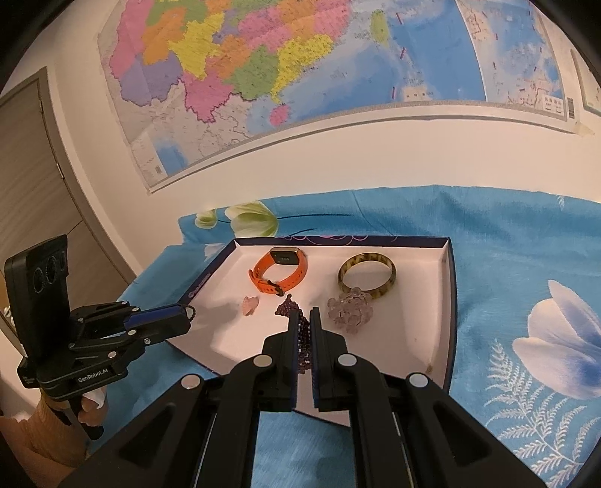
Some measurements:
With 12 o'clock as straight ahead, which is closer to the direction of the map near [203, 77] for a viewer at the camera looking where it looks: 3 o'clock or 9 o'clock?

9 o'clock.

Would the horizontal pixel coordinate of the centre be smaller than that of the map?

No.

